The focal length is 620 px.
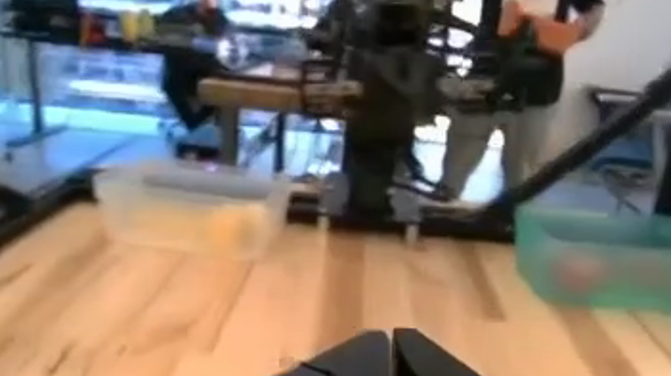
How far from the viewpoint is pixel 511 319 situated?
551 millimetres

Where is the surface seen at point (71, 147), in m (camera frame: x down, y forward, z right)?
(-0.271, 4.302, -1.822)

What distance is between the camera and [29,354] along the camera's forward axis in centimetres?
42.4

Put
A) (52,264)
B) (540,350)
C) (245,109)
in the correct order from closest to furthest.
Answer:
(540,350)
(52,264)
(245,109)

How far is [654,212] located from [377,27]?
41.0 centimetres

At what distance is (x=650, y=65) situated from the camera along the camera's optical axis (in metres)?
4.659

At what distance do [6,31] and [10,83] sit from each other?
525 millimetres

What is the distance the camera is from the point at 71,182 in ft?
2.510

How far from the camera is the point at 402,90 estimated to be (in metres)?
0.545

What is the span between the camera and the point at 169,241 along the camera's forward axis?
64.4cm

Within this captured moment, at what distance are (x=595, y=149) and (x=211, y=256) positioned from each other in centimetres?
45.1

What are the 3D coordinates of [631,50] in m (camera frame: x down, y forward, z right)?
(-0.998, 4.647, 2.170)

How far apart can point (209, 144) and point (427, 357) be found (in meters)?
2.817

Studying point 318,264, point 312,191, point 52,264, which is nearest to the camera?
point 52,264

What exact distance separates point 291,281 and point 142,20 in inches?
147.28

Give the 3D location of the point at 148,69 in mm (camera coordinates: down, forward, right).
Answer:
(-847, 4569, -1355)

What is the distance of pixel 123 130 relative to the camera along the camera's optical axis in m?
4.736

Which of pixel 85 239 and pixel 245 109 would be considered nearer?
pixel 85 239

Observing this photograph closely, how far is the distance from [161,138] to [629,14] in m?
3.500

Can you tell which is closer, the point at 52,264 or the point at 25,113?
the point at 52,264

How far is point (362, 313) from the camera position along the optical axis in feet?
1.759

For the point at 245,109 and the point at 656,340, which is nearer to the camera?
the point at 656,340

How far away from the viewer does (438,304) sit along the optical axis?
1.866ft
